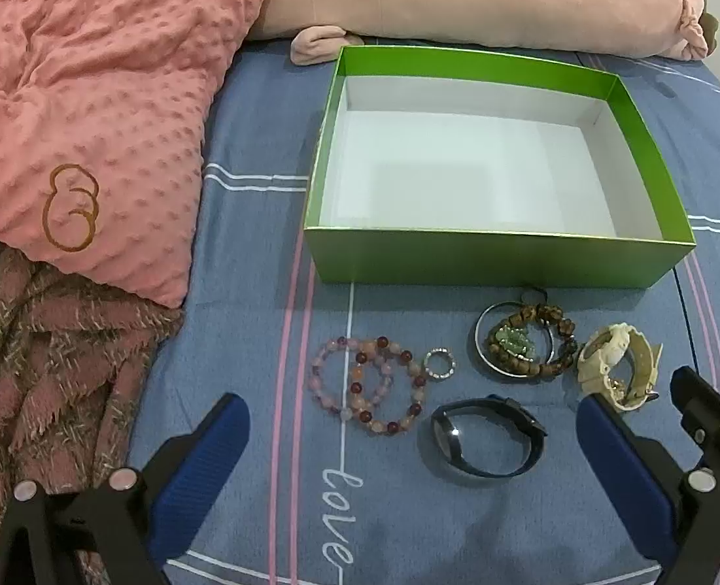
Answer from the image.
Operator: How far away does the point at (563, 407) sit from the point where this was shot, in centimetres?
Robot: 25.0 centimetres.
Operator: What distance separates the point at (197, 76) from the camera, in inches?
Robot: 13.9 inches.
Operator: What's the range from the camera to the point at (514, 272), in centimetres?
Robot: 26.9 centimetres.
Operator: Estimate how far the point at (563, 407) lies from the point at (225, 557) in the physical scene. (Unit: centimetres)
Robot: 25.9 centimetres.
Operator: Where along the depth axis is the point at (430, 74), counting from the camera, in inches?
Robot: 13.2 inches.
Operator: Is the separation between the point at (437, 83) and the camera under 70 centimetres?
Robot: Yep.
